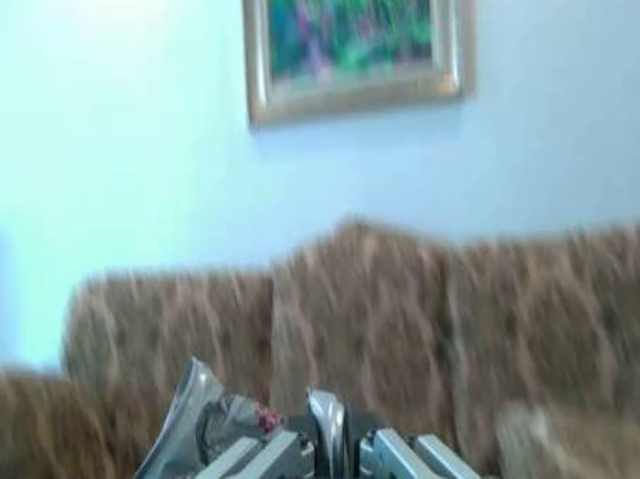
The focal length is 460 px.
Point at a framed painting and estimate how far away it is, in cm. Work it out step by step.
Pixel: (351, 11)
Opposite edges: (245, 28), (458, 24)
Span in the image = √((458 − 245)² + (28 − 24)²) = 213 px
Physical span ≈ 79.3 cm
Distance = focal length × physical span ÷ span in the image = 460 × 79.3 ÷ 213 = 171.3 cm
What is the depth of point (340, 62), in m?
1.729
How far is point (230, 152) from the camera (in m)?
1.816
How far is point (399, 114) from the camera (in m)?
1.702
